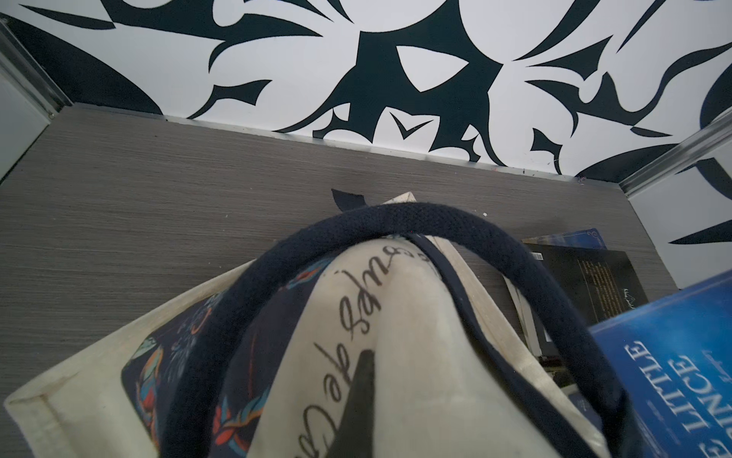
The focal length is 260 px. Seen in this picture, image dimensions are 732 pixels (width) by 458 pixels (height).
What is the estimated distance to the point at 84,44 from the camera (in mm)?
366

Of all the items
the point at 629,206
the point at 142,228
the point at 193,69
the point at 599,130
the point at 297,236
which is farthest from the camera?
the point at 629,206

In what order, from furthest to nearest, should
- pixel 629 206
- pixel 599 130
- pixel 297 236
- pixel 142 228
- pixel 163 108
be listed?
1. pixel 629 206
2. pixel 599 130
3. pixel 163 108
4. pixel 142 228
5. pixel 297 236

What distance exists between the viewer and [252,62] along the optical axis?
1.286 feet

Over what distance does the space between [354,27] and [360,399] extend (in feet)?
1.367

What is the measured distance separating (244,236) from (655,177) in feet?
2.894

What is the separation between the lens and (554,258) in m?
0.390

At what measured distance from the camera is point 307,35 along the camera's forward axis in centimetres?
36.6

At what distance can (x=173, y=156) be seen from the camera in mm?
406

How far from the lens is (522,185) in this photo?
55.5 centimetres

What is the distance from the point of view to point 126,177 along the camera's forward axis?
0.373m

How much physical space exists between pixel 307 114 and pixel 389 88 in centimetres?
15.5

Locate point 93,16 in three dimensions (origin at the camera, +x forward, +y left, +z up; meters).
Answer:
(0.340, 0.374, 0.255)

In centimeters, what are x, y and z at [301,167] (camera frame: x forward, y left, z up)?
(44.9, 12.6, 8.8)

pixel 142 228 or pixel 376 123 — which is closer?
pixel 142 228

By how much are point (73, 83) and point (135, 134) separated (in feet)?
0.413

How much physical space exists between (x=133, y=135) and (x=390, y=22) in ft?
1.418

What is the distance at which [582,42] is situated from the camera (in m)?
0.383

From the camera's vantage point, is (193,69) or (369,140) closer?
(193,69)

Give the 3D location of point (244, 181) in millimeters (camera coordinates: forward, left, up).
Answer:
(411, 208, 59)

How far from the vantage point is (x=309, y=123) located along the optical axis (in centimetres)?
48.3

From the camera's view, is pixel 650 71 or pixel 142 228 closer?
pixel 142 228

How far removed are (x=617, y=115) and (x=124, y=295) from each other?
83.6 centimetres
